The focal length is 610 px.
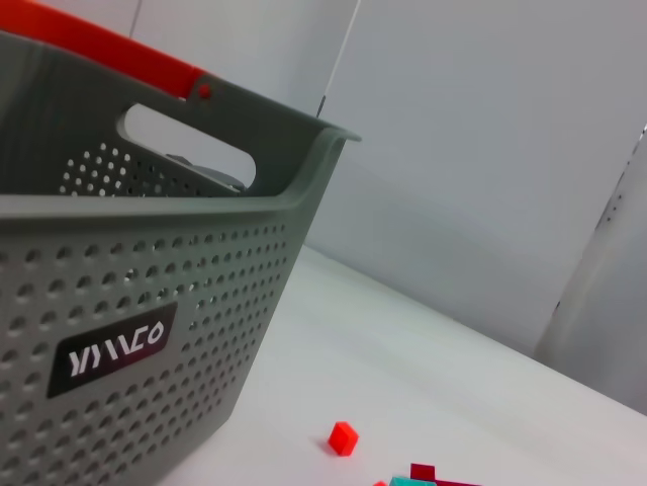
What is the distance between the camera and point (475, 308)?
0.85 metres

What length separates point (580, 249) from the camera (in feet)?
2.62

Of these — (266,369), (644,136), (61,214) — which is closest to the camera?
(61,214)

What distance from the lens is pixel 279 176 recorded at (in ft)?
1.28

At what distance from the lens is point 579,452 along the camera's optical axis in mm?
553

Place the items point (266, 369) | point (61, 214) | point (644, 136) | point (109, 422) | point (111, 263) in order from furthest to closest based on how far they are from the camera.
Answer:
point (644, 136) > point (266, 369) > point (109, 422) > point (111, 263) > point (61, 214)

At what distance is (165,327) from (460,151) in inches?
25.93

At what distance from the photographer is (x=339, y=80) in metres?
0.86

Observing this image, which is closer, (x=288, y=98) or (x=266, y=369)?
(x=266, y=369)

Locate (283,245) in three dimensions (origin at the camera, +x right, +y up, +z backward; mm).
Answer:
(-17, 1, -321)

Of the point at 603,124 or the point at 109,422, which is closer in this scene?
the point at 109,422

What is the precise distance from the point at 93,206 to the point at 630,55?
0.77 meters

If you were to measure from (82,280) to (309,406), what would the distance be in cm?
29.3

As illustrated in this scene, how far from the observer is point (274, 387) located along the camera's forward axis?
0.46 m

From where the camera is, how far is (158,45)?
1.770 ft

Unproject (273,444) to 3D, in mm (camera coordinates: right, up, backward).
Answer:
(-27, -124, -387)

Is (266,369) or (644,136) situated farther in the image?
(644,136)

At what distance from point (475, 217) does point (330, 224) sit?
204 mm

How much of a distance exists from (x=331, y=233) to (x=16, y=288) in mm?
737

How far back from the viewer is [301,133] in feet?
1.25

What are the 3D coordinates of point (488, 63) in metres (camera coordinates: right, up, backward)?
(0.222, 0.238, -0.802)

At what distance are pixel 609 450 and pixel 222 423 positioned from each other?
1.330 feet

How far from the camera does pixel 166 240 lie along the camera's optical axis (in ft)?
0.70
